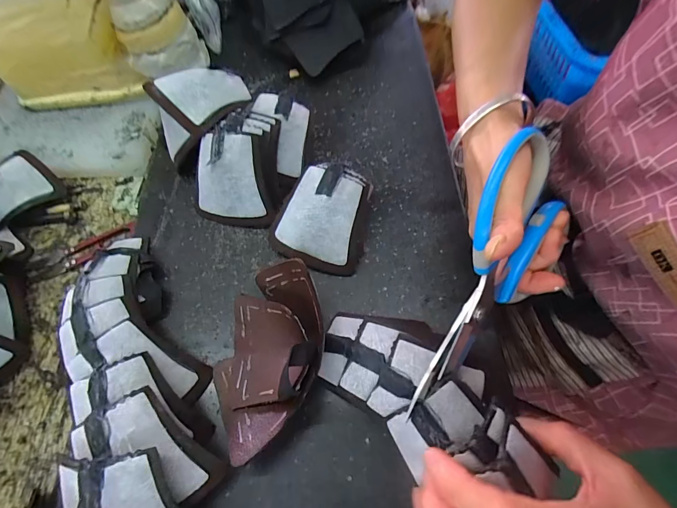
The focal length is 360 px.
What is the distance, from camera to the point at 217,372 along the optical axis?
10.57 inches

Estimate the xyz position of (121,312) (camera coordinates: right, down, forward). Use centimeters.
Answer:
(-15.8, 4.3, 26.3)

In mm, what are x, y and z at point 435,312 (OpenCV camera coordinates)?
(76, 46, 282)

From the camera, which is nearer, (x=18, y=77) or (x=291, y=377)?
(x=291, y=377)

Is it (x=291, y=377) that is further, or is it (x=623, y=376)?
(x=623, y=376)

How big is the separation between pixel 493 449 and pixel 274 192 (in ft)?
0.840

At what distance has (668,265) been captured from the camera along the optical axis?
0.637 ft

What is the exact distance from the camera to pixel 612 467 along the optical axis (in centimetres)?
17.5

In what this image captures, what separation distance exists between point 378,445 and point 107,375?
0.180 meters

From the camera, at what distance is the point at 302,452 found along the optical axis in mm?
243

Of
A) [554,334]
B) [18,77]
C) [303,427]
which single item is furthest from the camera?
[18,77]

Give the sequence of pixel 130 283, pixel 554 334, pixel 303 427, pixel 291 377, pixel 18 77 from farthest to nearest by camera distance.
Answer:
1. pixel 18 77
2. pixel 554 334
3. pixel 130 283
4. pixel 303 427
5. pixel 291 377

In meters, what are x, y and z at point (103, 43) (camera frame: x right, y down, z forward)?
(-0.243, -0.218, 0.373)

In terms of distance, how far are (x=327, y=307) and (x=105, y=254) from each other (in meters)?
0.189

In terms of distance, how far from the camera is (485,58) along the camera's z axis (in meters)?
0.262

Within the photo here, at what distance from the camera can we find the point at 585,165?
24.7 centimetres

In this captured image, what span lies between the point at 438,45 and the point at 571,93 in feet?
1.033

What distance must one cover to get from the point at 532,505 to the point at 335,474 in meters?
0.124

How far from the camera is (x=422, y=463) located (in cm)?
20.5

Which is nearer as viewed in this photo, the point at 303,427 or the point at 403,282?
the point at 303,427

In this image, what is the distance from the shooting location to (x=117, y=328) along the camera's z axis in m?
0.252

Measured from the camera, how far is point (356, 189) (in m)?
0.285

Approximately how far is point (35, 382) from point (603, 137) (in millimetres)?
464
